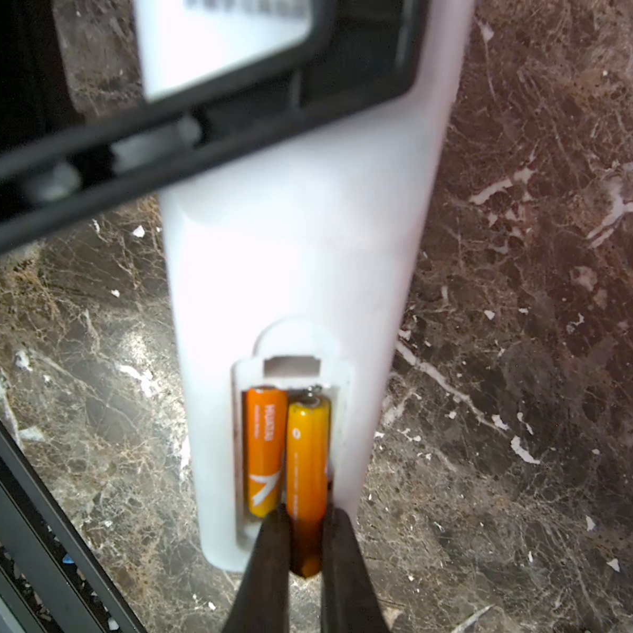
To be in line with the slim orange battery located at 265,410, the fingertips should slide 0.007 m left.
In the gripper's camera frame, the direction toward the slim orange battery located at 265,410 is up.
